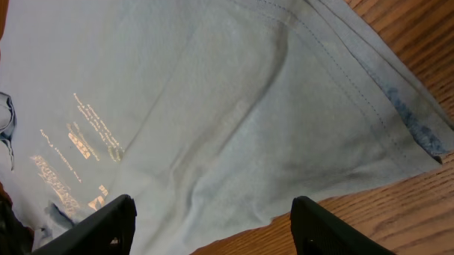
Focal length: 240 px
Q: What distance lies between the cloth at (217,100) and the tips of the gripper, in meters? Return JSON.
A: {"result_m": 0.111}
